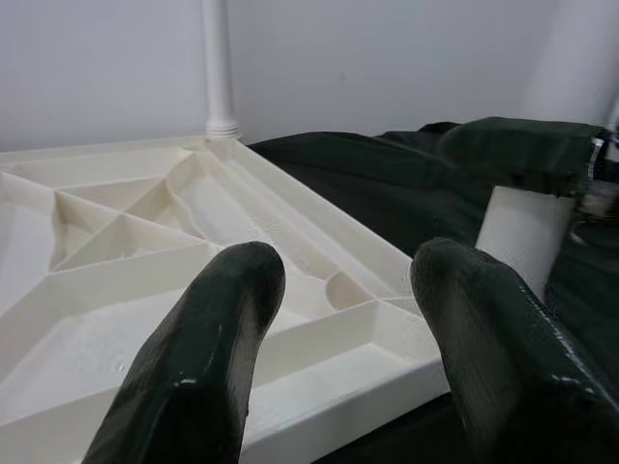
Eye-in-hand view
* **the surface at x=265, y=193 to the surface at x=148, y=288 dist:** 7 inches
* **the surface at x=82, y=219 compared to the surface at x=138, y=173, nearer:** the surface at x=82, y=219
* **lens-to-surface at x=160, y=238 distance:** 12 inches
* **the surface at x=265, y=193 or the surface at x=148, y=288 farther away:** the surface at x=265, y=193
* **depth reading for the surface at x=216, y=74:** 22 inches
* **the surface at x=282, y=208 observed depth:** 16 inches
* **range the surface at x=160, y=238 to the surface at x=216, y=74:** 13 inches
